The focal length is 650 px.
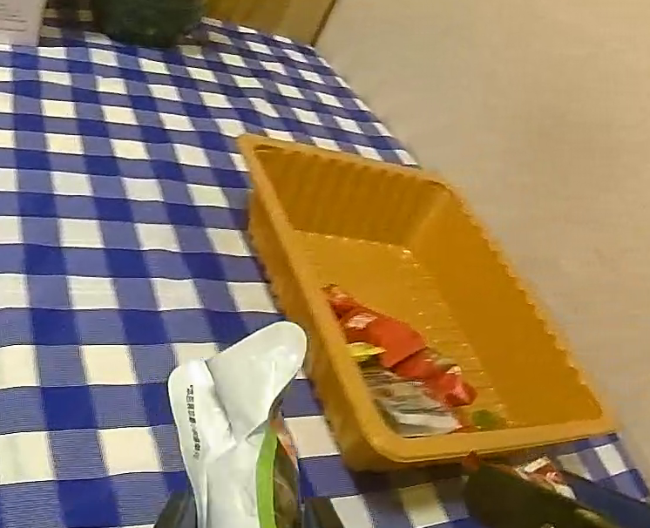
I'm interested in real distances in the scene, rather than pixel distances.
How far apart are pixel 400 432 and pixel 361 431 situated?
0.02m

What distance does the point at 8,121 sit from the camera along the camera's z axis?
47.0 centimetres

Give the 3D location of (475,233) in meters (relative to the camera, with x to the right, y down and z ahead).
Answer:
(0.125, -0.027, 0.532)

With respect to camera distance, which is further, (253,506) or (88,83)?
(88,83)

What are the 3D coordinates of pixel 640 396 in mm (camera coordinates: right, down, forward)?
(275, 104, 506)

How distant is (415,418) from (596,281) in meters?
0.30

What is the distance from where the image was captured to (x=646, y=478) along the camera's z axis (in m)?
0.49

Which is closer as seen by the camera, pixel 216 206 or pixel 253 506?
pixel 253 506

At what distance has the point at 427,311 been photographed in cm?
52.2

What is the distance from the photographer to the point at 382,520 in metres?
0.34

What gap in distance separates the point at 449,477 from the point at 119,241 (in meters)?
0.27

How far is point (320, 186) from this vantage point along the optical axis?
1.671ft

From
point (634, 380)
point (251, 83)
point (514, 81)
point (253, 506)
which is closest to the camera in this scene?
point (253, 506)

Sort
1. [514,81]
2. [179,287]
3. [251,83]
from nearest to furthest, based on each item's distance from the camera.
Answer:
[179,287] < [514,81] < [251,83]

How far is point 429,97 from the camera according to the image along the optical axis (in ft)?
2.41

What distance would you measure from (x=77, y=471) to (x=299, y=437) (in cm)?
13.0

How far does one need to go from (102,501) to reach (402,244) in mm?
367

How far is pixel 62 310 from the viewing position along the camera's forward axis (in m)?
0.35

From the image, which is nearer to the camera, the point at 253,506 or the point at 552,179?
the point at 253,506

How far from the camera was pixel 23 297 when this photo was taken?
1.143 ft

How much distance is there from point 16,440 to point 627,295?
0.49 meters

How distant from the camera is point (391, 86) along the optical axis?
2.576 ft

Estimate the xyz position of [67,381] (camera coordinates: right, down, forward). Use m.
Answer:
(-0.136, 0.060, 0.321)
